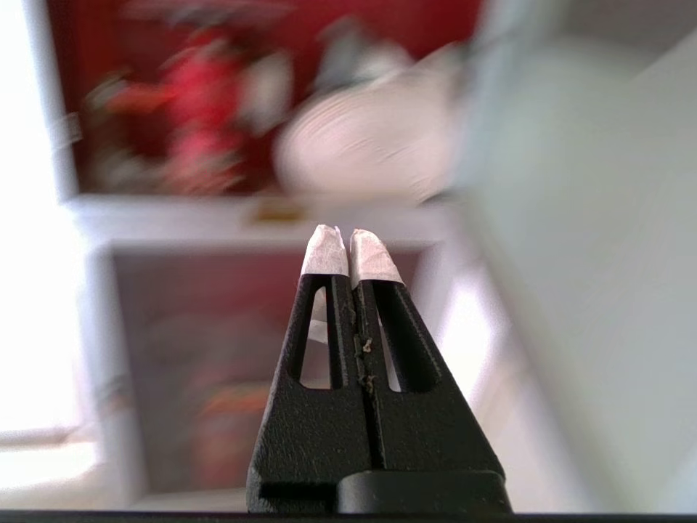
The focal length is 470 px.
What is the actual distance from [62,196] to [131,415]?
0.47 m

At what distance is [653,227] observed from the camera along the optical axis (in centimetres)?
46.2

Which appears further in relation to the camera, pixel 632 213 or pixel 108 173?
pixel 108 173

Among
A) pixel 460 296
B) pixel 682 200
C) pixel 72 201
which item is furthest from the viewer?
pixel 460 296

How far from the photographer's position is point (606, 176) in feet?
1.68

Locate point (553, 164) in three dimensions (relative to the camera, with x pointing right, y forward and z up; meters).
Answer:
(0.245, 0.587, 0.117)

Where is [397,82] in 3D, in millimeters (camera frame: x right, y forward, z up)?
(72, 716, 270)

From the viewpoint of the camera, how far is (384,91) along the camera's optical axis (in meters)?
0.71

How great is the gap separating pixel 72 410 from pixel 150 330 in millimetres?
539

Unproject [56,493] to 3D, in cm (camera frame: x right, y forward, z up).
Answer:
(-80.4, 121.3, -64.0)

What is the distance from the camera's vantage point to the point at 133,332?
0.79m

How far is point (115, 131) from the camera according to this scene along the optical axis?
68.2 cm

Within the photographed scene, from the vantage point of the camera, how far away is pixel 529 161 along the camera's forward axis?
0.63 metres

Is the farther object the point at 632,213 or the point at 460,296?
the point at 460,296

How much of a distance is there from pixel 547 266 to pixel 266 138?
450 millimetres

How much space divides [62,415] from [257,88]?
978mm

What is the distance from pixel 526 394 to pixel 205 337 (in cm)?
54.4

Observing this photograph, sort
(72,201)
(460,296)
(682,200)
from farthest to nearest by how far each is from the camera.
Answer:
1. (460,296)
2. (72,201)
3. (682,200)

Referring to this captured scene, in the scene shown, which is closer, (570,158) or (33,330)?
(570,158)

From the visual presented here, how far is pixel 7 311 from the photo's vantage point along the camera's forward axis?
942 mm

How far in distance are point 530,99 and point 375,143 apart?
229mm

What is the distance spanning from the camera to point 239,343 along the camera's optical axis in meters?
0.85

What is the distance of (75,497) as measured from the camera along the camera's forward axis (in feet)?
3.99
